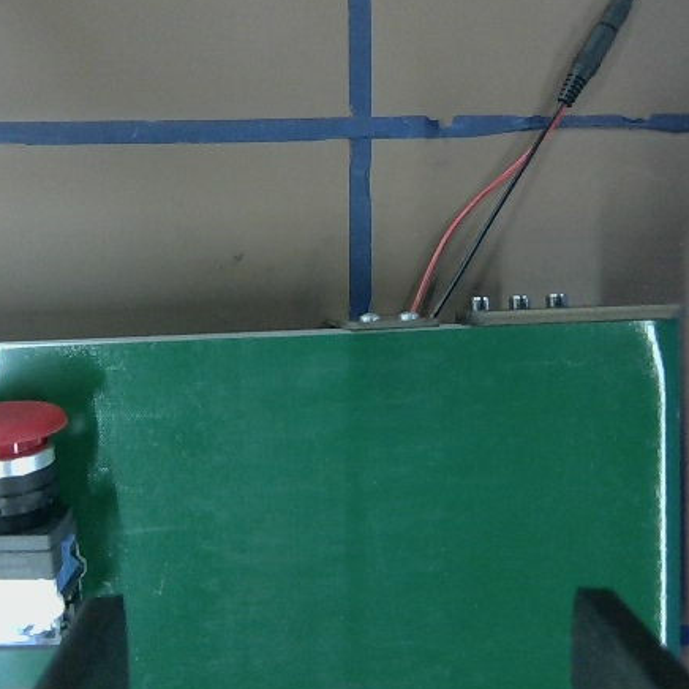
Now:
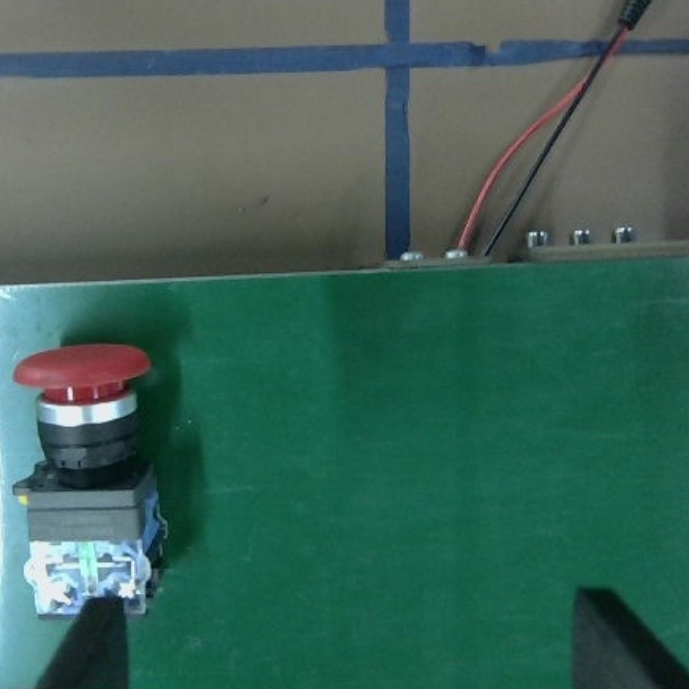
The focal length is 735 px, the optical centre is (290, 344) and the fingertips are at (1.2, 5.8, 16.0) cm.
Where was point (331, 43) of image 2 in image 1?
[300, 116]
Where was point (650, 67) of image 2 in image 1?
[587, 139]
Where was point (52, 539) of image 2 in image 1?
out of view
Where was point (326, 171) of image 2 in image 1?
[295, 232]
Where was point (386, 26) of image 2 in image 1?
[350, 100]
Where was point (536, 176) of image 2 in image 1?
[484, 239]
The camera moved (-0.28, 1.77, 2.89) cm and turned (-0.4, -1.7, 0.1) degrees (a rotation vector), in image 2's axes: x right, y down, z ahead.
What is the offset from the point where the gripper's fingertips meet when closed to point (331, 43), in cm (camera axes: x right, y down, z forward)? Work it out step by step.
In image 1: (300, 116)
Lens distortion: small
With the camera's turn undone = (300, 116) rotated by (0.4, 1.7, -0.1) degrees = (321, 110)
Disparity in y = 110 - 43 = 67 px
Pixels from centre = 110 - 344 = -234 px
Depth = (focal length · move down - pixels from centre · move ahead) / disparity = (735 · 1.77 - (-234) · 2.89) / 67 = (1300.95 - (-676.26)) / 67 = 1977.21 / 67 = 29.5 cm
Right of the camera = (x - centre x) · depth / focal length = (331 - 290) · 29.5 / 735 = 1.6 cm
Down from the camera = (y - centre y) · depth / focal length = (43 - 344) · 29.5 / 735 = -12.1 cm
From the fingertips = (right, down, depth) - fingertips = (1.6, -12.1, 29.5) - (1.2, 5.8, 16.0) = (0.4, -17.9, 13.5) cm
Is that point where the fingertips would close? no
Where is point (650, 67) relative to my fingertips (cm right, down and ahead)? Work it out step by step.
In image 1: (587, 139)
Lens distortion: small
With the camera's turn undone = (587, 139) rotated by (0.4, 1.7, -0.1) degrees = (613, 130)
Disparity in y = 130 - 67 = 63 px
Pixels from centre = 130 - 344 = -214 px
Depth = (focal length · move down - pixels from centre · move ahead) / disparity = (735 · 1.77 - (-214) · 2.89) / 63 = (1300.95 - (-618.46)) / 63 = 1919.41 / 63 = 30.5 cm
Right of the camera = (x - centre x) · depth / focal length = (650 - 290) · 30.5 / 735 = 14.9 cm
Down from the camera = (y - centre y) · depth / focal length = (67 - 344) · 30.5 / 735 = -11.5 cm
From the fingertips = (right, down, depth) - fingertips = (14.9, -11.5, 30.5) - (1.2, 5.8, 16.0) = (13.7, -17.3, 14.5) cm
Is that point where the fingertips would close? no
